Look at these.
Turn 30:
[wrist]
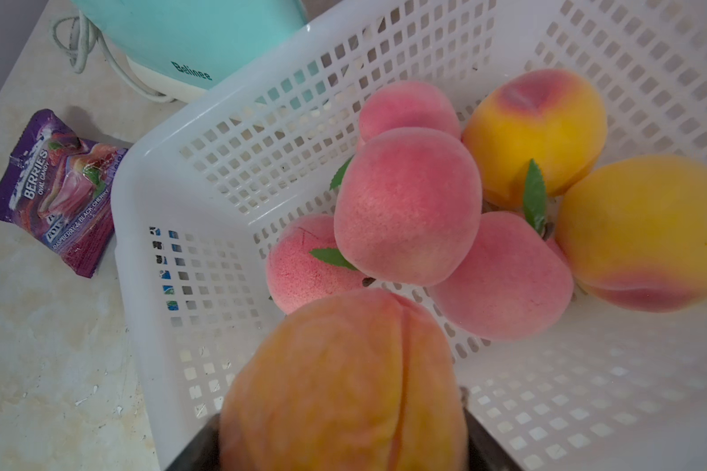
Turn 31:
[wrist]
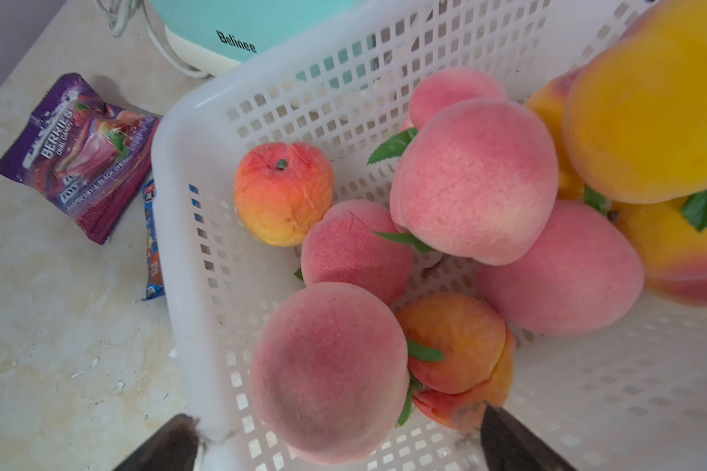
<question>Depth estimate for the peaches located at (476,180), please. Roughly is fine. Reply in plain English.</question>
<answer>That's 5 in.</answer>
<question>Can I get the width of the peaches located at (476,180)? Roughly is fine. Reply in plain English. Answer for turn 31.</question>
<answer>Roughly 3 in.</answer>
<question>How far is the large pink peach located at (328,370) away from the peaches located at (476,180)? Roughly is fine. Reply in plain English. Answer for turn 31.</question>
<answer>I get 4 in.</answer>
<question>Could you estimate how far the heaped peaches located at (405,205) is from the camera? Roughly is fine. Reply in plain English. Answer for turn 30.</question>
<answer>About 5 in from the camera.</answer>
